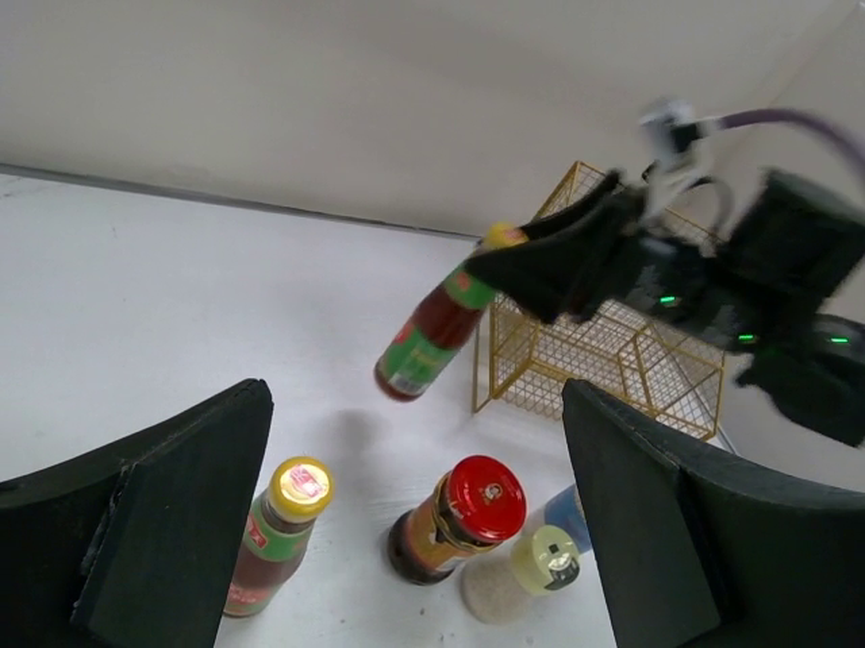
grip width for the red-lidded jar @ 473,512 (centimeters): 5.5
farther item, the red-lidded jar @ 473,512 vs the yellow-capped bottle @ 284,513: red-lidded jar
